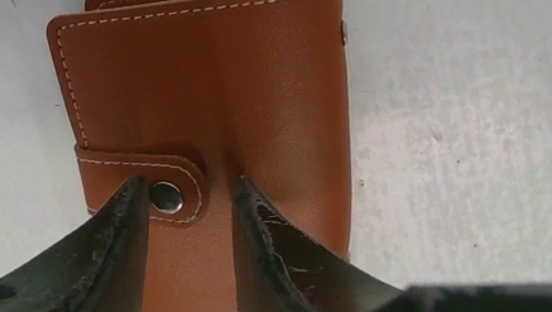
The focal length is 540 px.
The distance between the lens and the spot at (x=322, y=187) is 153 mm.
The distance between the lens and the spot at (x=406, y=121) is 167 mm.
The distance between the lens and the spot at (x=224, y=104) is 138 mm.
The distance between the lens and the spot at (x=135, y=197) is 126 mm.
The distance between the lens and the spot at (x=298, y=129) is 143 mm.
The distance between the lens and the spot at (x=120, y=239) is 98 mm.
